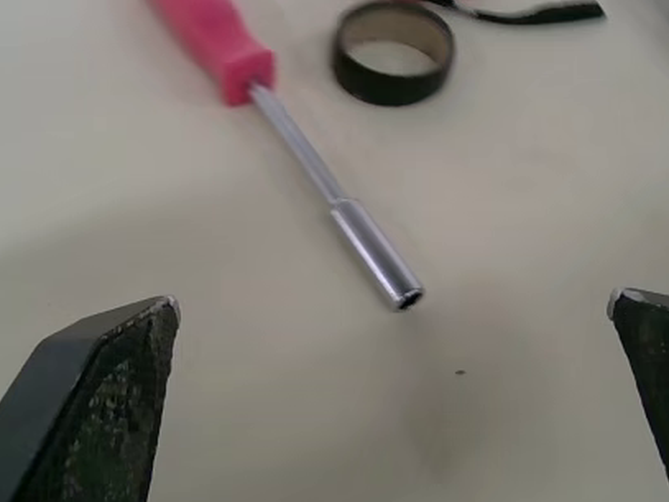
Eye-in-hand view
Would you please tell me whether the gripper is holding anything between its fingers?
No, it isn't
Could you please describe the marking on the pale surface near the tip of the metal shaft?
A small dark speck
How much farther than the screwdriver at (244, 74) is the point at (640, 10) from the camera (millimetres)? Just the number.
50
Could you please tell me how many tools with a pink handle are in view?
One
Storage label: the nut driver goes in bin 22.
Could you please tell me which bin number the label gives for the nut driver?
Bin 22
